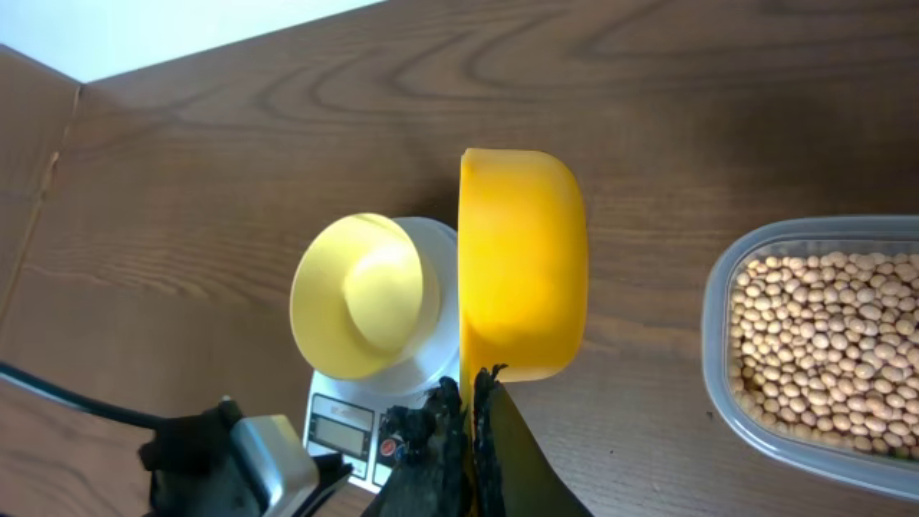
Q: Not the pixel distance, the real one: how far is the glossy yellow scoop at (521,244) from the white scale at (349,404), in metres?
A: 0.326 m
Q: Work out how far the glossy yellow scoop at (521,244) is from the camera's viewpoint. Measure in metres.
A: 0.102 m
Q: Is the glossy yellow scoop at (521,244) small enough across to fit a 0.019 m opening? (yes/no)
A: no
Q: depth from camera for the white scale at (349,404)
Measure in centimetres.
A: 38.6 cm
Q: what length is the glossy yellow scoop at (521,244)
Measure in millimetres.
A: 55 mm
